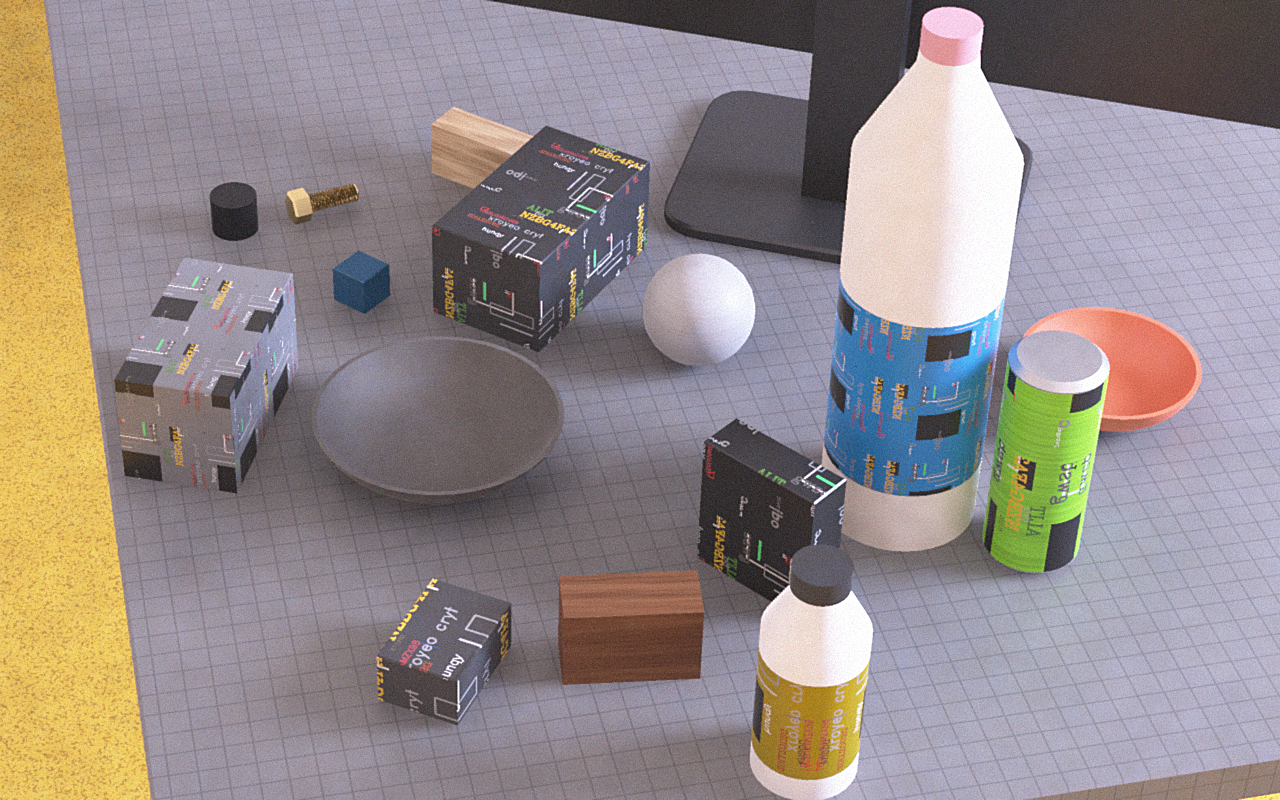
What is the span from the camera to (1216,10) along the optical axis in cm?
165.8

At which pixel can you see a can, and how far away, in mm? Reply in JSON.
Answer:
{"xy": [1044, 450], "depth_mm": 1461}

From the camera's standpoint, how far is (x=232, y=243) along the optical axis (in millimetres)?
1739

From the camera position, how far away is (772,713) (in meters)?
1.357

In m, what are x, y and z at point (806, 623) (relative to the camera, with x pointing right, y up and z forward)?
(0.079, -0.107, 1.322)

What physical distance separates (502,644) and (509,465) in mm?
151

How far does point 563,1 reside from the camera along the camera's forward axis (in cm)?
177.1

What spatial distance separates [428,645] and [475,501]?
0.508ft

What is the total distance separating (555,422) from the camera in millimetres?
1567

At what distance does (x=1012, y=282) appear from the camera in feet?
5.686

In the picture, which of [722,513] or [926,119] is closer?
[926,119]

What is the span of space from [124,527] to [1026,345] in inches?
19.76

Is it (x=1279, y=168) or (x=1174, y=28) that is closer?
(x=1174, y=28)

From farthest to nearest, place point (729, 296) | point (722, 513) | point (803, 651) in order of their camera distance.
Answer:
point (729, 296), point (722, 513), point (803, 651)

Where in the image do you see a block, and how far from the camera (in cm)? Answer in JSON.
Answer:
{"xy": [471, 146], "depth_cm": 177.6}

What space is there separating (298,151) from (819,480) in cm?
53.3

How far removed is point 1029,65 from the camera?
5.620 feet

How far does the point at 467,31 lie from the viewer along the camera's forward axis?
194.7 centimetres

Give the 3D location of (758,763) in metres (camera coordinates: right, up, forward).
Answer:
(0.059, -0.182, 1.387)
